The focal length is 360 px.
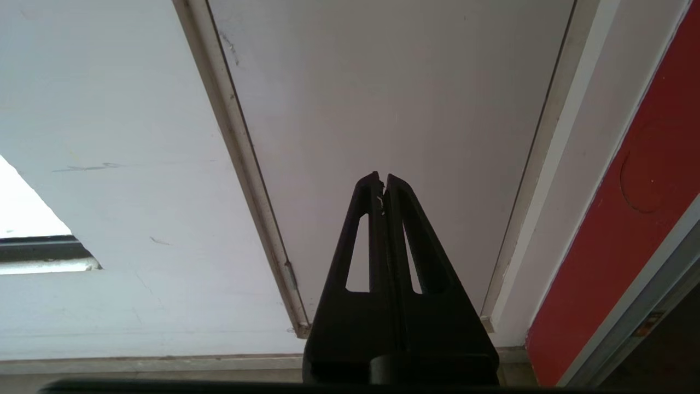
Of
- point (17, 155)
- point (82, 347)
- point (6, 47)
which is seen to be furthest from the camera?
point (82, 347)

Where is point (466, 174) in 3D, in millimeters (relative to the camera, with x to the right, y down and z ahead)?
(222, -44, 678)

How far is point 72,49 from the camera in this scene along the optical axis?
501mm

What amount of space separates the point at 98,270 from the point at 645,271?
1110mm

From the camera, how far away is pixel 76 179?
0.656 meters

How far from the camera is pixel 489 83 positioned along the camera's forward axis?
1.839 ft

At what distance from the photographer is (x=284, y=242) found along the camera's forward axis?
2.667 ft

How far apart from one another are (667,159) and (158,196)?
0.841 m

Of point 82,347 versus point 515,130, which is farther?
point 82,347

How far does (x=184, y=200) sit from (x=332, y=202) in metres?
0.289

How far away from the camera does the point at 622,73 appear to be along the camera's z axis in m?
0.511

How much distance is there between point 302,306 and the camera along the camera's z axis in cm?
99.1

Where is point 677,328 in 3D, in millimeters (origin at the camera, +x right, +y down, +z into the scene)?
(590, 238, 628)

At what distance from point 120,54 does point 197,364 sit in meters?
1.012

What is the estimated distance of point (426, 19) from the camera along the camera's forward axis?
49.8 cm

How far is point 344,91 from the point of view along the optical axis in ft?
1.870

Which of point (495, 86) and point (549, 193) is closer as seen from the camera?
point (495, 86)

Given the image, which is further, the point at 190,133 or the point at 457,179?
the point at 457,179

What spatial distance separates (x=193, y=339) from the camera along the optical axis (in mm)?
1067

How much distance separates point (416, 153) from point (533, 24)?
26.1 centimetres

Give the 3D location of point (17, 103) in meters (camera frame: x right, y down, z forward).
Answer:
(-0.530, -0.148, 0.557)

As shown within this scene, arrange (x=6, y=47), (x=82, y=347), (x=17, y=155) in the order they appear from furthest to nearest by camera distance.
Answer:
1. (x=82, y=347)
2. (x=17, y=155)
3. (x=6, y=47)

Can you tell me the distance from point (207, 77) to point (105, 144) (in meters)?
0.233
